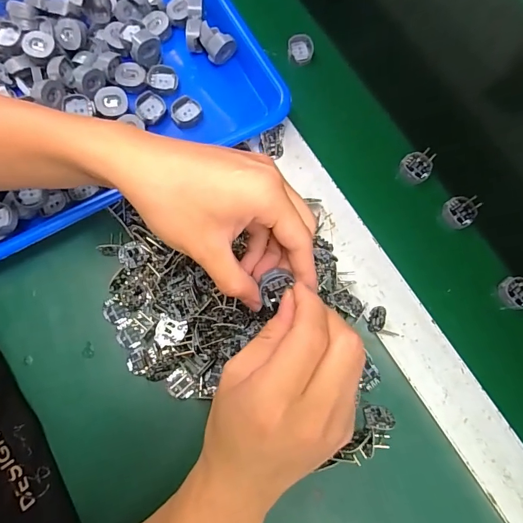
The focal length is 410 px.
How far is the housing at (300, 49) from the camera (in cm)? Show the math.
Endpoints: (300, 33), (300, 65)
Physical span ≈ 3.3 cm
Span in the image = 65 − 33 = 32 px
Distance from the camera = focal length × physical span / span in the image = 410 × 3.3 / 32 = 42.3 cm
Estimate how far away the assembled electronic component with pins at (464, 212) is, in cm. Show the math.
Endpoints: (440, 213), (478, 212)
Physical span ≈ 3.5 cm
Span in the image = √((478 − 440)² + (213 − 212)²) = 38 px
Distance from the camera = focal length × physical span / span in the image = 410 × 3.5 / 38 = 37.8 cm
